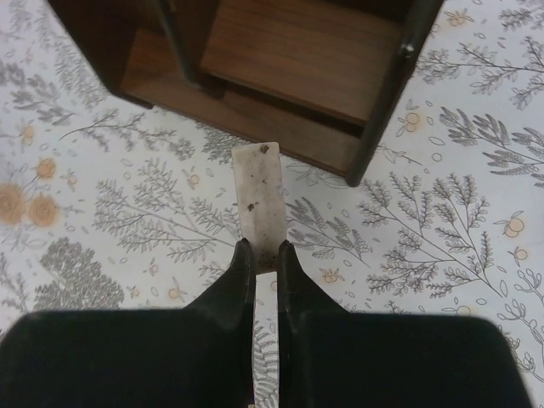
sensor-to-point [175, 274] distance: 277 millimetres
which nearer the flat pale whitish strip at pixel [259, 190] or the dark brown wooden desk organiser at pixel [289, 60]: the flat pale whitish strip
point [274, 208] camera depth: 138 millimetres
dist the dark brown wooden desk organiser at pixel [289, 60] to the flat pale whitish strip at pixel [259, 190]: 75 millimetres
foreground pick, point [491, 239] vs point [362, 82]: point [362, 82]
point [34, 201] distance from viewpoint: 304 millimetres
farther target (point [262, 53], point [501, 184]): point [501, 184]
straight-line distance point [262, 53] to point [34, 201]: 263 millimetres
